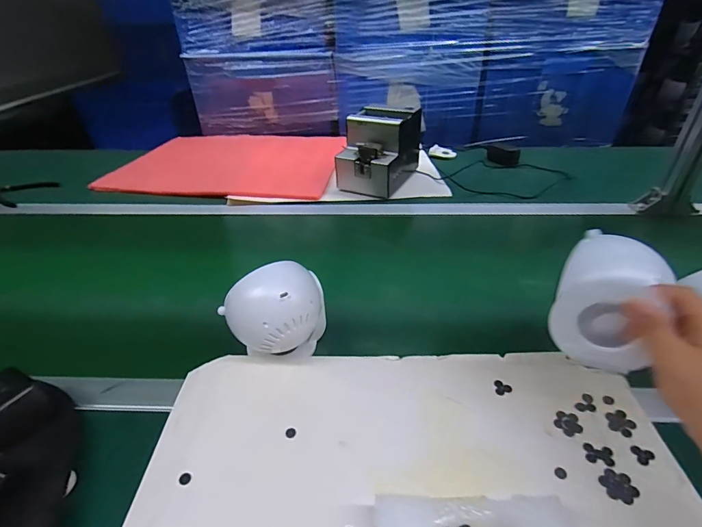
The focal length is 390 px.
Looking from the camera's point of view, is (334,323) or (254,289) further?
(334,323)

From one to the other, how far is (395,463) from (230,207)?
0.619 meters

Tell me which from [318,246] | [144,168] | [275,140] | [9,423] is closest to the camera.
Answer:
[9,423]

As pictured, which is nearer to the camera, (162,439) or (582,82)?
(162,439)

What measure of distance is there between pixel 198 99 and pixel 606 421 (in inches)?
47.34

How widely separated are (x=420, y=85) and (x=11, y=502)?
1145 millimetres

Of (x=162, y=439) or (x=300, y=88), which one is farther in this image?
(x=300, y=88)

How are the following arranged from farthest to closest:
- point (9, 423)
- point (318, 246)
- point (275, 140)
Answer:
point (318, 246)
point (275, 140)
point (9, 423)

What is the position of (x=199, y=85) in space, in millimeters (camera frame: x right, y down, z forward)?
(-434, -510, 1112)

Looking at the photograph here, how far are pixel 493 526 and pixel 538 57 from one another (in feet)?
3.704

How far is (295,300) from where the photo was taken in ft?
1.360

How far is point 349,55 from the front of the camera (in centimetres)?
106.3

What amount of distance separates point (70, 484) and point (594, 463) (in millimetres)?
480

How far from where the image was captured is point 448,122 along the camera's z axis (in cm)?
114.6

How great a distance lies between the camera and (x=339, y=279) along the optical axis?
1321 mm

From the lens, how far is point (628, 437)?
1.259 feet

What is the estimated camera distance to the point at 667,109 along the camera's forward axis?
1197mm

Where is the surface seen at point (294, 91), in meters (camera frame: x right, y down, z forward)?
(-0.161, -0.491, 1.109)

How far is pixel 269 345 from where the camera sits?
16.58 inches

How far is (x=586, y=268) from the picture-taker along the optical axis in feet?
1.172

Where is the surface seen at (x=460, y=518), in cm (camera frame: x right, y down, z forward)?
(8.4, 19.5, 29.8)

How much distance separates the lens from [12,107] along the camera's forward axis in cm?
183.1

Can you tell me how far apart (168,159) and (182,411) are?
0.835m
